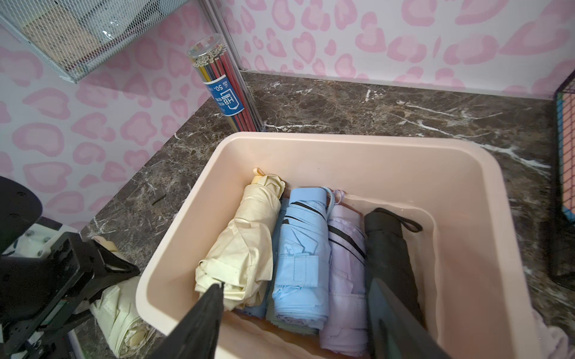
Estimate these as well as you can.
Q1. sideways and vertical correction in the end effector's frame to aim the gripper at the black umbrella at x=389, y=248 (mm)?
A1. 118 mm to the right, 87 mm down.

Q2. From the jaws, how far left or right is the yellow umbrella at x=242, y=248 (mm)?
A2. 51 mm to the left.

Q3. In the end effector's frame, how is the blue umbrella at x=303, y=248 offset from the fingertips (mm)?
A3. 14 mm to the right, 79 mm down, 110 mm forward.

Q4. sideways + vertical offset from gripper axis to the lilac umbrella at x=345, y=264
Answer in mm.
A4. 65 mm to the right, 101 mm down.

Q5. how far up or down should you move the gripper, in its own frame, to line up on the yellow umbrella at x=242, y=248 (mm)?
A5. 69 mm down.

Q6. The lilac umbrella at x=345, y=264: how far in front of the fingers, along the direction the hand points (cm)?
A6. 11.0 cm.

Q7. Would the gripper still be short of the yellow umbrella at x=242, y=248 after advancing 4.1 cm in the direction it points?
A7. Yes.

